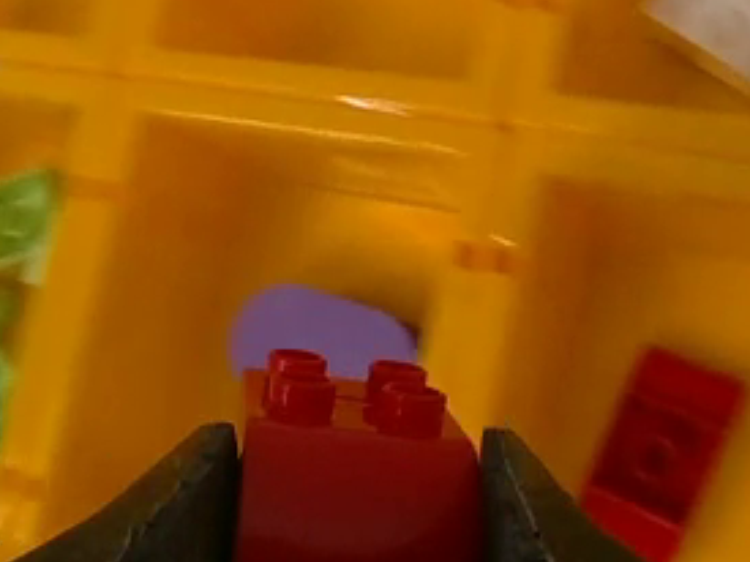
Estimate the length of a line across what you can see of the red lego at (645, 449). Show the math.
Actual size: about 3.1 cm
Edges: (609, 433), (708, 478)
Apparent size = sqrt((708 - 609)^2 + (478 - 433)^2) = 109 px
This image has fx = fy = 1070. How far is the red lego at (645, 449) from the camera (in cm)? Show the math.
Distance = focal length * actual size / apparent size = 1070 * 3.1 / 109 = 30.4 cm
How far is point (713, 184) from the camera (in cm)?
25.8
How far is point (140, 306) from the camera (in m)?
0.329
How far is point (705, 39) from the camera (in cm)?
31.8
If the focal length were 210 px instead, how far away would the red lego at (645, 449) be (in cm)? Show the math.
Distance = focal length * actual size / apparent size = 210 * 3.1 / 109 = 6.0 cm
